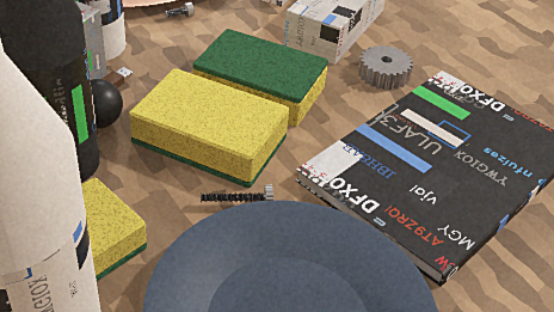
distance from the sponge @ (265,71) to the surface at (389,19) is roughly twenty-one centimetres
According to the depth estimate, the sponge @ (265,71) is sixty-two centimetres from the camera.
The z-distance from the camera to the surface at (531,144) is sixty-one centimetres.
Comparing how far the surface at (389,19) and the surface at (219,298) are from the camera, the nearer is the surface at (219,298).
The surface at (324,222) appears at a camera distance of fifty-two centimetres.
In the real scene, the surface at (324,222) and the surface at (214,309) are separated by ten centimetres, point to point.
